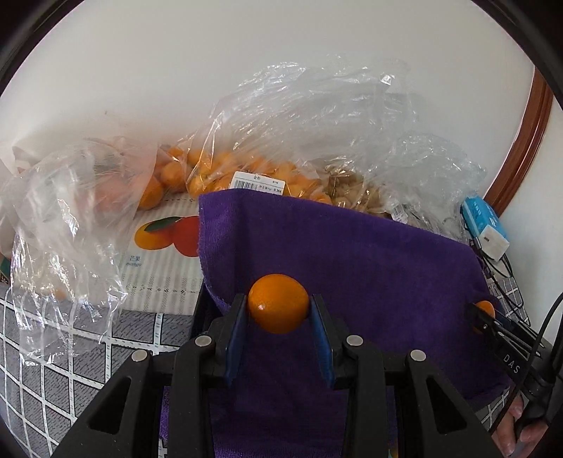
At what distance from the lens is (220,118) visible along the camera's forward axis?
8.13 inches

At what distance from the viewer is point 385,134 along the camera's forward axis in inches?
9.53

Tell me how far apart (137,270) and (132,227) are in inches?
2.28

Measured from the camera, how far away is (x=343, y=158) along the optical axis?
0.843 ft

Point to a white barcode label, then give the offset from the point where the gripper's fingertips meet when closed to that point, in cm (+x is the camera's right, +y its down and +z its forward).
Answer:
(259, 184), offset (-1.9, -9.6, 8.5)

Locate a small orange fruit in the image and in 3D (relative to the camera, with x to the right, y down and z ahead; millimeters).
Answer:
(278,304), at (0, 29, 104)

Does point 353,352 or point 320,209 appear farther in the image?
point 320,209

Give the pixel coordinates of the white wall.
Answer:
(176, 63)

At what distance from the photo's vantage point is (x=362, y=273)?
19.9 cm

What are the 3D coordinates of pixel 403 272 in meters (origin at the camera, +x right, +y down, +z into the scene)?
(0.139, 0.031, 0.210)

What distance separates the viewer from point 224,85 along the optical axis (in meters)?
0.22

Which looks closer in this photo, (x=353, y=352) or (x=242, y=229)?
(x=353, y=352)

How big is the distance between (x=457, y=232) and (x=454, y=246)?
0.12 meters

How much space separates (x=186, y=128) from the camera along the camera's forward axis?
9.80 inches

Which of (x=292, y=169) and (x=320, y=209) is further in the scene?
(x=292, y=169)

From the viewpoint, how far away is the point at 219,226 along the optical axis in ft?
0.54

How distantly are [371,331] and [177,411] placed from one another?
162 mm

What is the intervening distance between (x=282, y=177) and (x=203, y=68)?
0.18m

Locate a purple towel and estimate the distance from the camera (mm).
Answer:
(369,268), 205 mm

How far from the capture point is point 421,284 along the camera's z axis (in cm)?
20.3

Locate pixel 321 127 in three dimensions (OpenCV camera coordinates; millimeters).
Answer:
(52, -143, 234)
